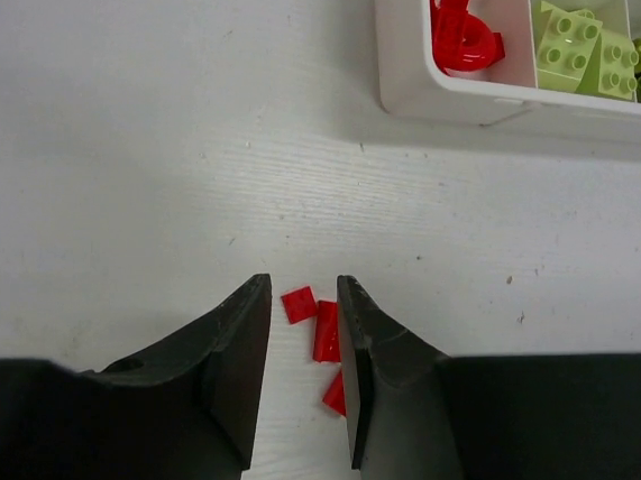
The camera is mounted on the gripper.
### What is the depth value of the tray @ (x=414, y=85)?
~8.4 in.

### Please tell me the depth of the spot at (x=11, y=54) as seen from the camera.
~7.6 in.

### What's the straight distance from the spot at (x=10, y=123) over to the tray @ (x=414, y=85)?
~7.2 in.

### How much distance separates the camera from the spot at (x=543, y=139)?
~11.9 in.

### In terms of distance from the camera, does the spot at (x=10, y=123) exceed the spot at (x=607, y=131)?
No.

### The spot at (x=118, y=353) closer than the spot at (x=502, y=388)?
No.

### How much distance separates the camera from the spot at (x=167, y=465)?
~2.4 in.

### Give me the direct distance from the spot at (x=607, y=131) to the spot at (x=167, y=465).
~13.3 in.

